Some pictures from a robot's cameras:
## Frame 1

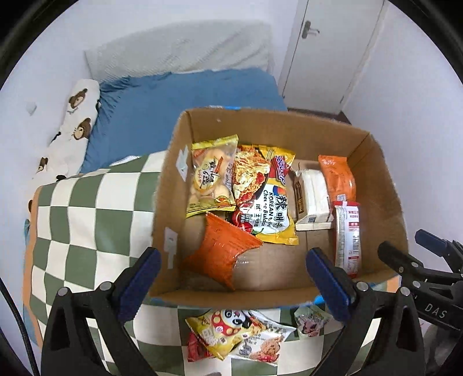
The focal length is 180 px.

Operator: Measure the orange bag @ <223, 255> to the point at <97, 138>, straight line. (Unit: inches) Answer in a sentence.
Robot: The vector from the orange bag @ <223, 255> to the point at <97, 138> has a length of 41.2 in.
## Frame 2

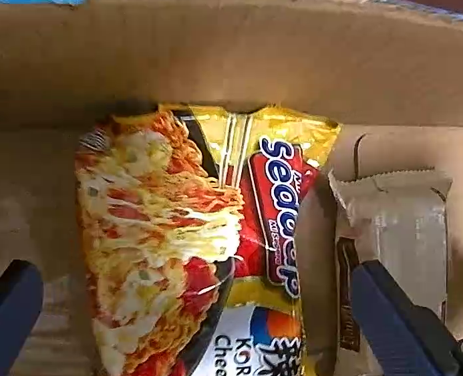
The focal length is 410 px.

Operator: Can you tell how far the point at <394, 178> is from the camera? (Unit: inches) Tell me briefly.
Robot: The point at <394, 178> sits 7.3 in from the camera.
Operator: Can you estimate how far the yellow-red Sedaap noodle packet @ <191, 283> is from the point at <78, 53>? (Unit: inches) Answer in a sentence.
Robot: Between the point at <78, 53> and the yellow-red Sedaap noodle packet @ <191, 283>, the distance is 3.3 in.
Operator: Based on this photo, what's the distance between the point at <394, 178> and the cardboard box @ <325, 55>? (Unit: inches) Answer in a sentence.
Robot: The 3D distance between the point at <394, 178> and the cardboard box @ <325, 55> comes to 3.6 in.
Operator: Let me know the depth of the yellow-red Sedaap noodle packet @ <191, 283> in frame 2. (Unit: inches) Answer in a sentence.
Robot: The estimated depth of the yellow-red Sedaap noodle packet @ <191, 283> in frame 2 from the camera is 5.5 in.
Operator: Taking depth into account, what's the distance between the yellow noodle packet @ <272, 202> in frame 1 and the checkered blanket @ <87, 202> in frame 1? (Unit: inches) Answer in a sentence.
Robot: Going straight from the yellow noodle packet @ <272, 202> in frame 1 to the checkered blanket @ <87, 202> in frame 1 covers 12.6 in.
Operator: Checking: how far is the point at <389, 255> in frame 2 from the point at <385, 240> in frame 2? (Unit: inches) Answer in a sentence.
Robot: The distance from the point at <389, 255> in frame 2 to the point at <385, 240> in frame 2 is 0.3 in.
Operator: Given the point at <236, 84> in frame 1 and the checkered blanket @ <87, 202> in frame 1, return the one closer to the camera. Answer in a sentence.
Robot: Looking at the point at <236, 84> in frame 1 and the checkered blanket @ <87, 202> in frame 1, the camera sits closer to the checkered blanket @ <87, 202> in frame 1.
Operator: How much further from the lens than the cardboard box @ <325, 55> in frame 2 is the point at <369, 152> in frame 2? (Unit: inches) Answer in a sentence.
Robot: The difference in camera distance, the point at <369, 152> in frame 2 minus the cardboard box @ <325, 55> in frame 2, is 3.1 in.
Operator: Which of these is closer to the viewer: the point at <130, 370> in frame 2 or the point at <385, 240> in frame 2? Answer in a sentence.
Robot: For the point at <130, 370> in frame 2 versus the point at <385, 240> in frame 2, closer to the camera is the point at <130, 370> in frame 2.
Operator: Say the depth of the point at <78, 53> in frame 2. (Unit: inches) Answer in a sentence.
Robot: The image puts the point at <78, 53> in frame 2 at a depth of 4.1 in.
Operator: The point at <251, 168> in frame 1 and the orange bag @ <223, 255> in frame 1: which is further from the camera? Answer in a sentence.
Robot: Of the pair the point at <251, 168> in frame 1 and the orange bag @ <223, 255> in frame 1, the one farther out is the point at <251, 168> in frame 1.
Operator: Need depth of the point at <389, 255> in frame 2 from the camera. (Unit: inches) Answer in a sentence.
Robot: The distance from the camera to the point at <389, 255> in frame 2 is 6.6 in.
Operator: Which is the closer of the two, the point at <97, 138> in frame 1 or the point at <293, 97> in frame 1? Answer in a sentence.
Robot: Depth-wise, of the point at <97, 138> in frame 1 and the point at <293, 97> in frame 1, the nearer is the point at <97, 138> in frame 1.
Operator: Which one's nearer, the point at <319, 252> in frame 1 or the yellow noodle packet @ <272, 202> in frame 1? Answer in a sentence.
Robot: From the camera's viewpoint, the closer of the point at <319, 252> in frame 1 and the yellow noodle packet @ <272, 202> in frame 1 is the point at <319, 252> in frame 1.
